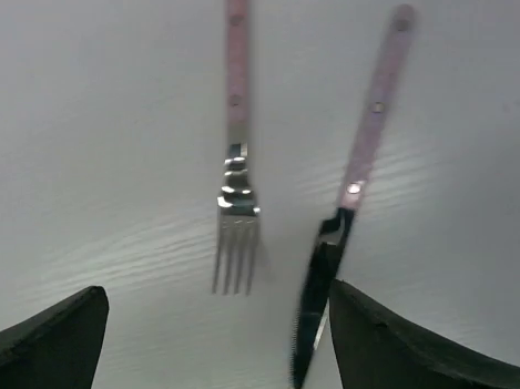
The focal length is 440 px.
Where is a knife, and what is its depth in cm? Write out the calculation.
Position in the image: (332, 239)
Edge pixels: (289, 383), (403, 5)
Size in the image = √((403 - 289)² + (383 - 5)²) = 395 px
Actual size ≈ 22.3 cm
Depth = focal length × actual size / size in the image = 440 × 22.3 / 395 = 24.8 cm
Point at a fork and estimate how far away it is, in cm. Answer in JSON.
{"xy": [237, 206], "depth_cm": 26.2}
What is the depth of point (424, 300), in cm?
24.3
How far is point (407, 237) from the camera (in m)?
0.243
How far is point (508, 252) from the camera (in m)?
0.233
